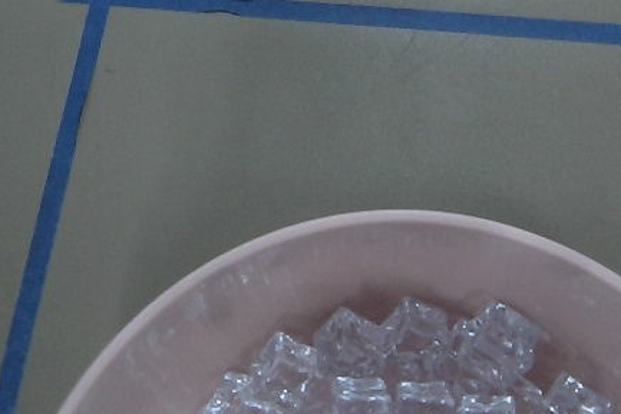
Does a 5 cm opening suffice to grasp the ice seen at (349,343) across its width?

Yes

